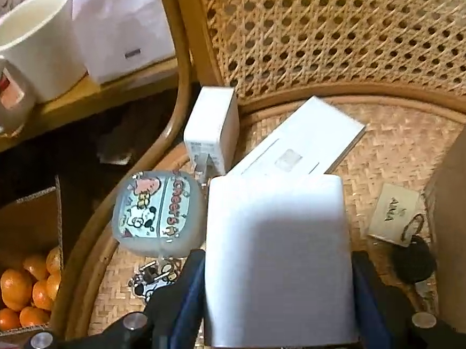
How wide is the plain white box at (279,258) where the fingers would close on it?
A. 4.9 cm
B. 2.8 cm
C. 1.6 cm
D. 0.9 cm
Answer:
A
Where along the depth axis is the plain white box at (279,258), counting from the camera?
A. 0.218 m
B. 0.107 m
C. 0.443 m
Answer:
B
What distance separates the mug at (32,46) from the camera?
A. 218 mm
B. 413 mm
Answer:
A
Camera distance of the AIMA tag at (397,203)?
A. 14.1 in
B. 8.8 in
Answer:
B
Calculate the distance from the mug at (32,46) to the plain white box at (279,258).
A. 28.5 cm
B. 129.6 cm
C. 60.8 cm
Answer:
A
